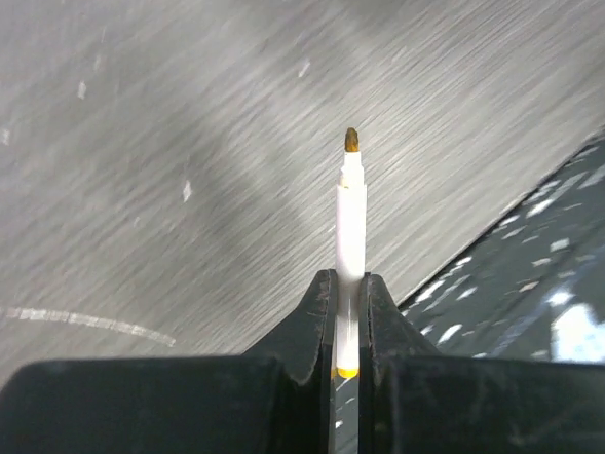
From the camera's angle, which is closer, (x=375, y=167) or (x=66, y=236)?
(x=66, y=236)

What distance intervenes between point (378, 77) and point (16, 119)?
0.158 meters

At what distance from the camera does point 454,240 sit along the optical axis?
240 millimetres

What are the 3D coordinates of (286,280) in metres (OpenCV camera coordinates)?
(-0.008, 0.027, 0.224)

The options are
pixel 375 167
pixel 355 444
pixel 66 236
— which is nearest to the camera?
pixel 355 444

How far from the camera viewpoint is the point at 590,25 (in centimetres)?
23.9

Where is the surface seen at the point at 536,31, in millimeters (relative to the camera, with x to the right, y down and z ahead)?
(129, -109, 232)

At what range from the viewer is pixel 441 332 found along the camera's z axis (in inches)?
9.69

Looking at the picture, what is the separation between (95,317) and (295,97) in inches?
5.34

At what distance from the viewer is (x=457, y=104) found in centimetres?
22.9

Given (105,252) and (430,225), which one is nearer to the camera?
(105,252)

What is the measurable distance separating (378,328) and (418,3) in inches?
7.39

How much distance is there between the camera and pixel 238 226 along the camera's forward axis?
215mm

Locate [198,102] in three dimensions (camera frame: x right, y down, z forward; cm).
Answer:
(-4.5, -5.5, 20.4)

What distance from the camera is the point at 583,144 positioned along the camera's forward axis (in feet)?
0.817

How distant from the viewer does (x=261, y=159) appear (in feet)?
0.698

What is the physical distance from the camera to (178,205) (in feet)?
0.684

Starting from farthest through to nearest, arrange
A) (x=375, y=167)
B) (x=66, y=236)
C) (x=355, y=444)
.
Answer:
(x=375, y=167) → (x=66, y=236) → (x=355, y=444)

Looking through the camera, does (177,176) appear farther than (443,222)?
No

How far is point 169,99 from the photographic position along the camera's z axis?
20.1cm

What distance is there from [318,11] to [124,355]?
183 mm

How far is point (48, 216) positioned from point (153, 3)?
0.328ft
